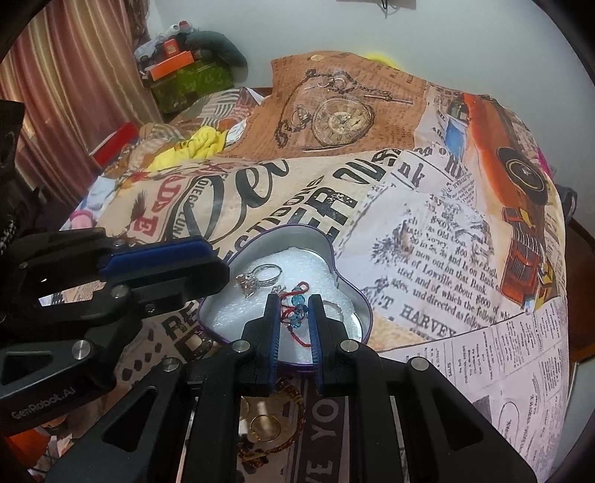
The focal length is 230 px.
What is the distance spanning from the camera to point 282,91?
0.455 meters

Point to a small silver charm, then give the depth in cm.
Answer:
[277,288], 14.2 cm

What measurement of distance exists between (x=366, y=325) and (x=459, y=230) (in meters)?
0.137

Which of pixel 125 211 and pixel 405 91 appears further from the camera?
pixel 405 91

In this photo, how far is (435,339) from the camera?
0.411ft

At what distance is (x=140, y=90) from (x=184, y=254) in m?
1.857

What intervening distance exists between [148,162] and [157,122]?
1.135 m

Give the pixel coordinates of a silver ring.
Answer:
[262,276]

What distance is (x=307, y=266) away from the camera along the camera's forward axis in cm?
15.5

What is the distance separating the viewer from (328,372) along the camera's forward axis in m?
0.069

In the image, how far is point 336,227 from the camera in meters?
0.190

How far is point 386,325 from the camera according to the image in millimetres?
140

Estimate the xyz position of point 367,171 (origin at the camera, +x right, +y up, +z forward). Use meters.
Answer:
(0.081, 0.077, 0.222)

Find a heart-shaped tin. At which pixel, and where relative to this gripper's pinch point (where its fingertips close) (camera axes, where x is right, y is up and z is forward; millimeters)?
[321,249], offset (21, 34, 29)

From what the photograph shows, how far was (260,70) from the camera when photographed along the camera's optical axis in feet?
3.988

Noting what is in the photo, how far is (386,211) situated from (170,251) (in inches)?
6.79

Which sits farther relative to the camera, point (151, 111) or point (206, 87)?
point (151, 111)

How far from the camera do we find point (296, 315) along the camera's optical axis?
128mm

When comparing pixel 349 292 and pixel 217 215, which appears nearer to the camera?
pixel 349 292

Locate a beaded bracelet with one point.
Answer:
[298, 313]

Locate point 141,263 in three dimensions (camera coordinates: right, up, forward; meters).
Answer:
(-0.059, -0.007, 0.078)
